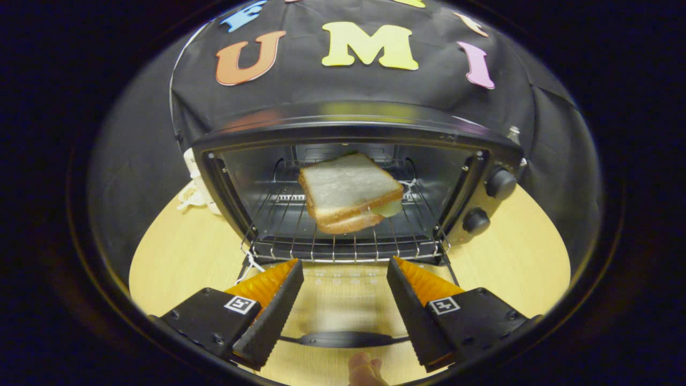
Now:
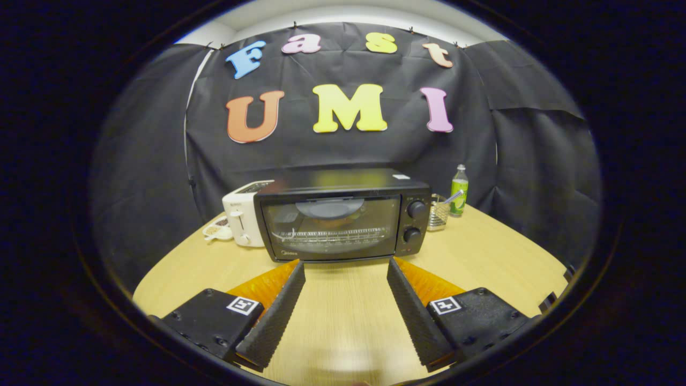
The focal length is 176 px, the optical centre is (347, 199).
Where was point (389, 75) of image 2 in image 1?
[419, 23]
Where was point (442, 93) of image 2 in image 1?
[482, 52]
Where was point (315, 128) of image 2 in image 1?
[324, 62]
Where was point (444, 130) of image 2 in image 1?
[485, 85]
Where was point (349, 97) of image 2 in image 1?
[370, 34]
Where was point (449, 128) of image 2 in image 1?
[490, 86]
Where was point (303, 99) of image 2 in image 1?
[310, 36]
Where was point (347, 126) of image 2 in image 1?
[367, 61]
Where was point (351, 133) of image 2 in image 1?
[371, 68]
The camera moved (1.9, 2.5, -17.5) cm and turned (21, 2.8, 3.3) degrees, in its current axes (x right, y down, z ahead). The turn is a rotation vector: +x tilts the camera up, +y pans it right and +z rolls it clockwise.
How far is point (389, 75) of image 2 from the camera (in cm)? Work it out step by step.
Same point in image 1: (419, 23)
Lens distortion: too large to triangulate
Depth ≈ 77.3 cm
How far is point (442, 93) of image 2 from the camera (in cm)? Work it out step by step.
Same point in image 1: (482, 52)
Lens distortion: too large to triangulate
Depth ≈ 76.3 cm
